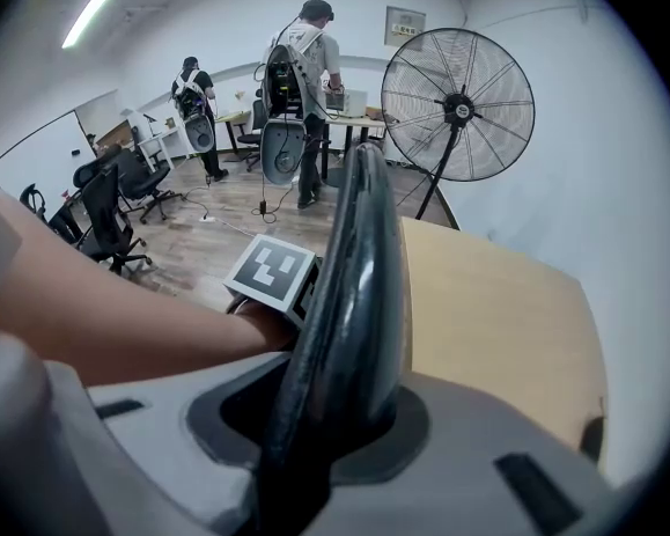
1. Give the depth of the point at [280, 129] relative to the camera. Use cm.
around 98.2 centimetres
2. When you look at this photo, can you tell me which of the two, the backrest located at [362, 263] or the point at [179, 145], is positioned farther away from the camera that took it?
the point at [179, 145]
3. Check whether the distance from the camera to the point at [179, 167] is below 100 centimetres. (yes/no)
no
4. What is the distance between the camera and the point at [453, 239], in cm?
around 44.8 centimetres
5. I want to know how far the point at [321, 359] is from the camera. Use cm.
around 6.5 centimetres
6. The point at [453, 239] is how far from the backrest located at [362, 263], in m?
around 0.503 metres
